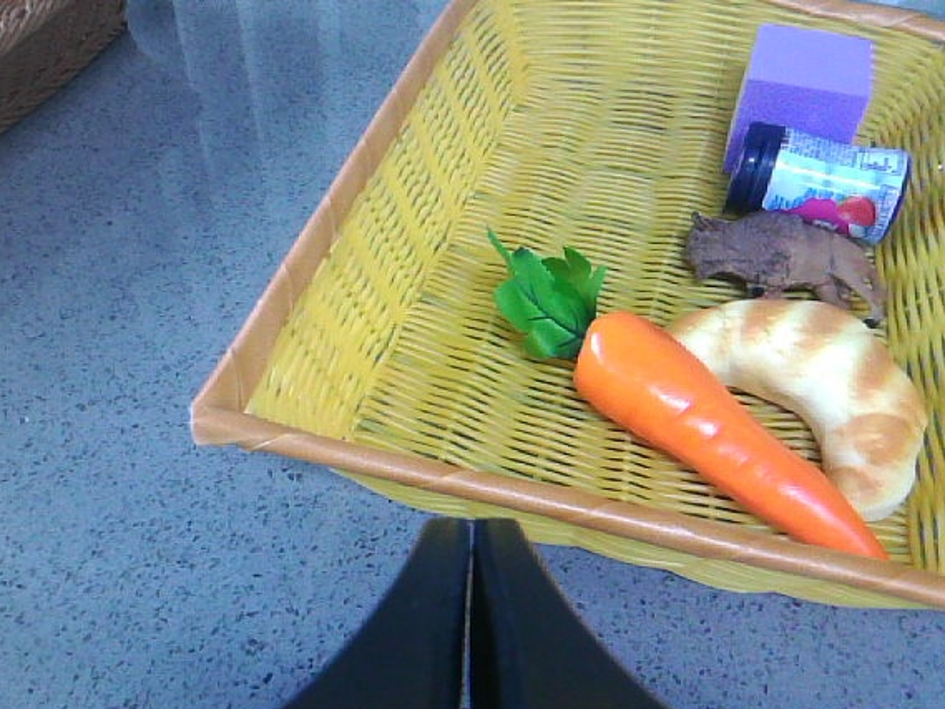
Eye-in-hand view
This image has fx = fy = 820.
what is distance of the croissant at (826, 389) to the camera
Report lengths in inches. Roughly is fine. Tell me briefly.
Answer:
The depth of the croissant at (826, 389) is 13in.
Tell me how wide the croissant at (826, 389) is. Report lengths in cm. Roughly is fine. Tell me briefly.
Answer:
The physical width of the croissant at (826, 389) comes out to 5cm.
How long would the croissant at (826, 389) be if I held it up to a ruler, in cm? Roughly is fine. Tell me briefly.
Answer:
End to end, the croissant at (826, 389) spans about 9cm.
